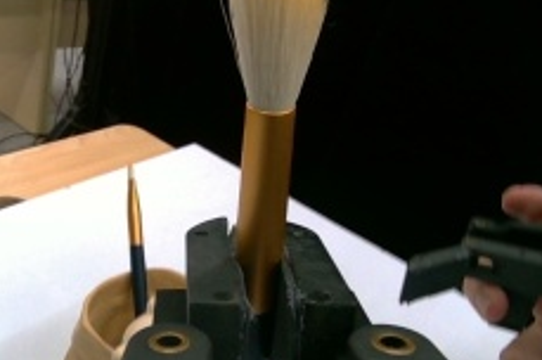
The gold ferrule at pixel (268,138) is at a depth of 9 cm.
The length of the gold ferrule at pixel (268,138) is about 4 cm.
